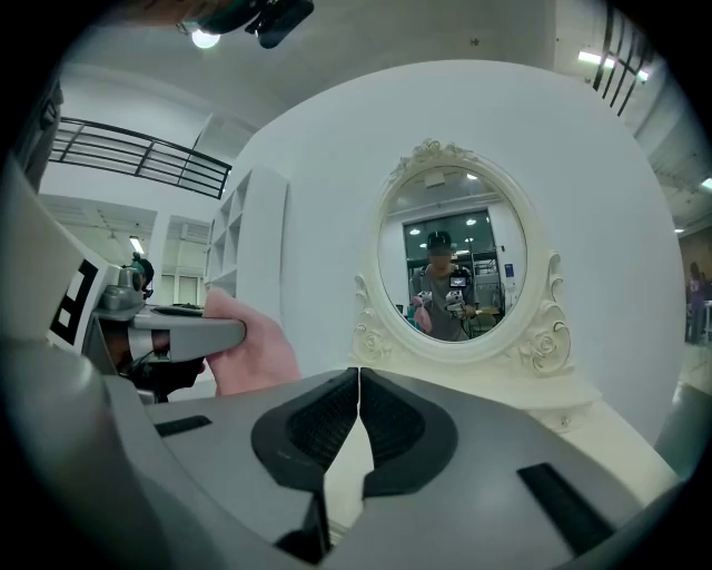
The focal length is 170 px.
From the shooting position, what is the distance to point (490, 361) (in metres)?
0.360

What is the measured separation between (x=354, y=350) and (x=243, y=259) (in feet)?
2.285

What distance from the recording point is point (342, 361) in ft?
2.216

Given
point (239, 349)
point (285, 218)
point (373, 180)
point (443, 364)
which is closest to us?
point (239, 349)

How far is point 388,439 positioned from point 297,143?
5.316ft

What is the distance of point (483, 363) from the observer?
14.61 inches

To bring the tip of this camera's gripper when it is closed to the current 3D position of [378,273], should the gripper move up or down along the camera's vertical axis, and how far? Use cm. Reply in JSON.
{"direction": "up", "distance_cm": 9.6}

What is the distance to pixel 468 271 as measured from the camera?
0.443 metres

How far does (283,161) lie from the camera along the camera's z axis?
3.720 ft

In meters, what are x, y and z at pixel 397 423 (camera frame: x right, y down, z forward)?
(0.019, 0.066, 0.067)

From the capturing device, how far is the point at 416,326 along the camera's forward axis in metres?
0.498

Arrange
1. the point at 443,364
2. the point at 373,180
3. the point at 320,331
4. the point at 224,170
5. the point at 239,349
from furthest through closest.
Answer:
the point at 224,170 → the point at 320,331 → the point at 373,180 → the point at 443,364 → the point at 239,349

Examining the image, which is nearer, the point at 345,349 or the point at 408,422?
the point at 408,422

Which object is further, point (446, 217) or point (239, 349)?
point (446, 217)

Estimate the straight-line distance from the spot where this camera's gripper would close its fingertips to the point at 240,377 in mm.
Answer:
123

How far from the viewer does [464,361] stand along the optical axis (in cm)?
40.2

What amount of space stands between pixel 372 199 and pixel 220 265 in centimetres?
131.8

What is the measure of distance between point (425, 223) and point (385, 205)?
15.7 centimetres

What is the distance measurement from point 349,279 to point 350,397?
0.597 meters

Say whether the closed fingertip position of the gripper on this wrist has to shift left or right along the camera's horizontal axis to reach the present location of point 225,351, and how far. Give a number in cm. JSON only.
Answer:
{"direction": "left", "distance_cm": 12.0}

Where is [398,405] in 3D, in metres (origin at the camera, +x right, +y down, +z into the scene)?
(0.019, 0.056, 0.068)

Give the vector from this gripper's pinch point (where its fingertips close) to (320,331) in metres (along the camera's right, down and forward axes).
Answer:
(-0.161, 0.159, 0.646)

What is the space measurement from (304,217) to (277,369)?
0.876 m

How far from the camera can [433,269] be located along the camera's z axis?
0.498m

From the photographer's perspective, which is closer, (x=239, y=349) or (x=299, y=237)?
(x=239, y=349)

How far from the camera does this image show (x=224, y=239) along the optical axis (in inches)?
43.61

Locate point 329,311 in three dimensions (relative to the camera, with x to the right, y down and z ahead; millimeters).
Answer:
(-122, 115, 731)
